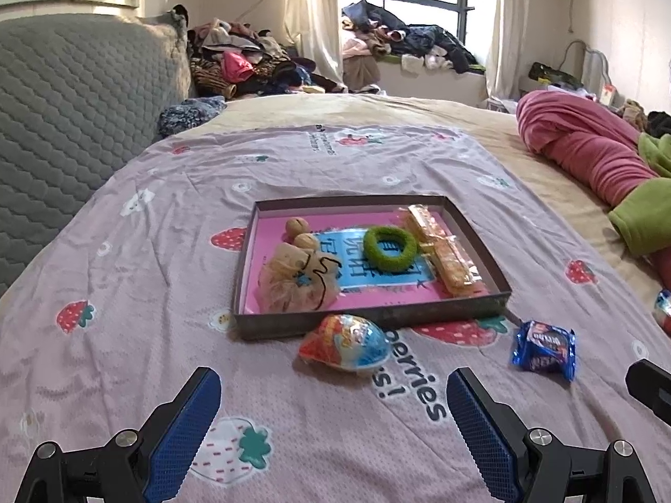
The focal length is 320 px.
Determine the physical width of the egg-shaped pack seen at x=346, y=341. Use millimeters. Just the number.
47

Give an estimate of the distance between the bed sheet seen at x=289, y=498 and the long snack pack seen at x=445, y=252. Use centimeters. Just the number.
30.7

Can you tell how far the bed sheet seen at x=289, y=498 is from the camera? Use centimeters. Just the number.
19.0

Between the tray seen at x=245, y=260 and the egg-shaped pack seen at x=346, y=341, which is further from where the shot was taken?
tray

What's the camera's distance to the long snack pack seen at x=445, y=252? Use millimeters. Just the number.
366

